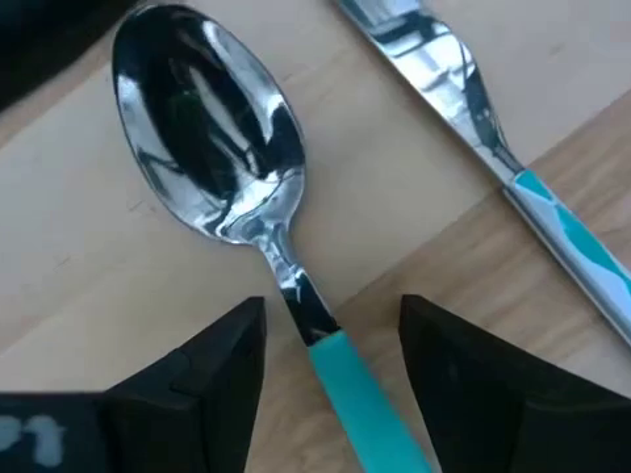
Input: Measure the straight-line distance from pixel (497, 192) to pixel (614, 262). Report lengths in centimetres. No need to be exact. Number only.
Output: 3
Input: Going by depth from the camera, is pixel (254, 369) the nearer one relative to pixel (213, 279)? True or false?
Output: True
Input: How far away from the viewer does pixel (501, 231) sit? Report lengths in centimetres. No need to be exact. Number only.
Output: 11
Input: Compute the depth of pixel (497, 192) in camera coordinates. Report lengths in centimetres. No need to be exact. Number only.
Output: 11
